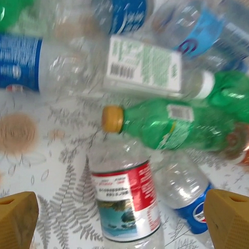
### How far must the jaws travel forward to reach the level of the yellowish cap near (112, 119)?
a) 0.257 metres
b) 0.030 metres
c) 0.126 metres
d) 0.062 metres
c

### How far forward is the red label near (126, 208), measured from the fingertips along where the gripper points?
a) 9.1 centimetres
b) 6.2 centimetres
b

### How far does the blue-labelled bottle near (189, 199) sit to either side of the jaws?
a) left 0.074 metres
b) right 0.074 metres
b

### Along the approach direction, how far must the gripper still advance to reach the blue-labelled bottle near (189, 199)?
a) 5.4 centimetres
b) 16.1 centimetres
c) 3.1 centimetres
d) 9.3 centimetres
d

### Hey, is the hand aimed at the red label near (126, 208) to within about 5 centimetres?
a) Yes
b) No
b

